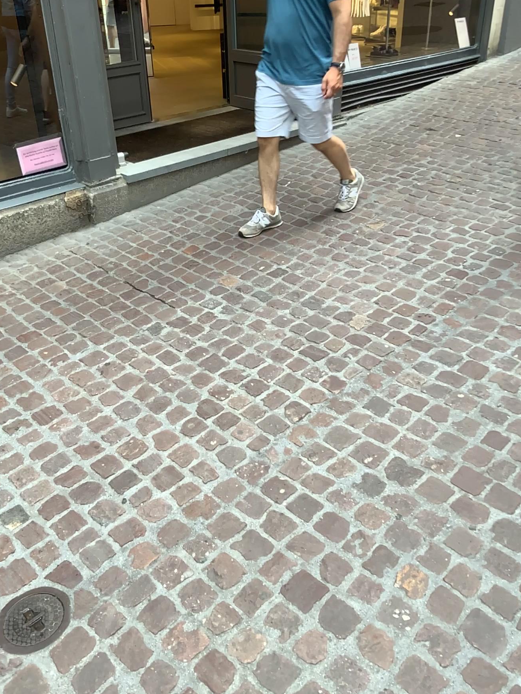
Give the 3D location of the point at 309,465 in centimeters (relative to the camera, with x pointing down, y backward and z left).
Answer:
(40, -214, -17)

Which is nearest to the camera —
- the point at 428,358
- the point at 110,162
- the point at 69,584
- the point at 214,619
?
the point at 214,619

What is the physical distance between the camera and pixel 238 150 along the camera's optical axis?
15.4ft

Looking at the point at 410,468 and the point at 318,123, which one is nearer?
the point at 410,468

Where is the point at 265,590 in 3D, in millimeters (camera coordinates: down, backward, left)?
(667, -1744, -13)

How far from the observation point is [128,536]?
1937 millimetres

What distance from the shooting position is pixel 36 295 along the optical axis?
3.24m

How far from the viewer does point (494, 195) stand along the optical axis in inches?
154

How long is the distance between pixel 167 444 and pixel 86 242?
1.86 m

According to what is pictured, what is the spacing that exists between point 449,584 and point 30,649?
1.12 meters

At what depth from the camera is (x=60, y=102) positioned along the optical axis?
361 cm

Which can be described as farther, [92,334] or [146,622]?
[92,334]

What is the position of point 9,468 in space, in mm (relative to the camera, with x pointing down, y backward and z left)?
(425, -2214, 880)

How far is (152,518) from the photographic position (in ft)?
6.54

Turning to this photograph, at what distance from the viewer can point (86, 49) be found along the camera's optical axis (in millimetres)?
3504

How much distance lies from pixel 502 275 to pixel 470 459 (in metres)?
1.32

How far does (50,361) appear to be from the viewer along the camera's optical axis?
2.74 m

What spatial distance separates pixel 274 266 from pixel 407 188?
1.31 metres

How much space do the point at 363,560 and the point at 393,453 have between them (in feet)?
1.51

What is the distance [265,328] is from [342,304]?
403mm

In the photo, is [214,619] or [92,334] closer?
[214,619]

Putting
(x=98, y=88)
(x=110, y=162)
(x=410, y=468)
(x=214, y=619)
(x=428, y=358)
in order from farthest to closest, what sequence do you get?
(x=110, y=162)
(x=98, y=88)
(x=428, y=358)
(x=410, y=468)
(x=214, y=619)

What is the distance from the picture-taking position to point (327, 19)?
318 cm
